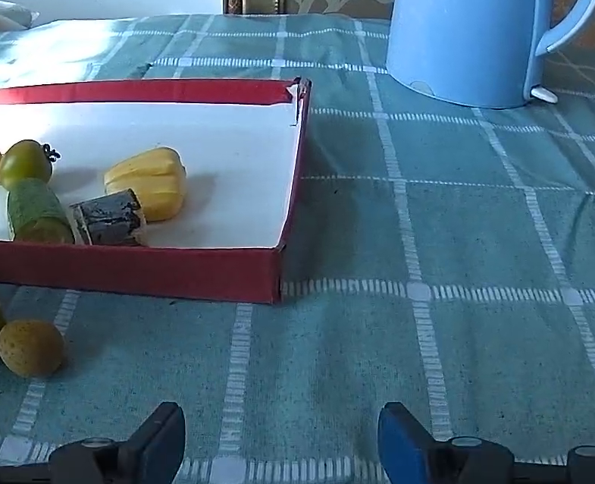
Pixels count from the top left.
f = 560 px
Prompt: How far from the camera would you say the spot at (465,61) is?
Response: 46.6 cm

Prompt: What's the depth to the spot at (187,384)?
Response: 23.7 cm

Prompt: Guess how far the spot at (342,235) is from the lens.
Response: 32.2 cm

Prompt: From where this photo was taken, how far away is the spot at (503,205)?
Response: 35.3 cm

Prompt: Tell me if the spot at (497,404) is nearer to the camera than 10 cm.
Response: no

Prompt: Report the depth value at the spot at (219,55).
Response: 54.7 cm

Prompt: Can you tell if the spot at (386,190) is more than 19 cm away from the camera?
Response: yes

